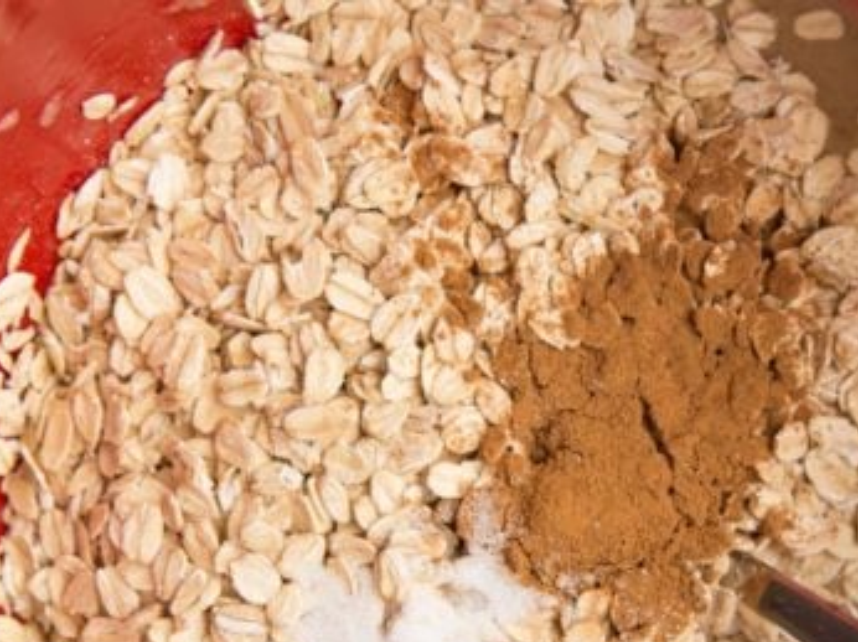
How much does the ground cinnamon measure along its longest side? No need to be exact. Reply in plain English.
Roughly 3in at its longest.

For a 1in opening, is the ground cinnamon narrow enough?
no

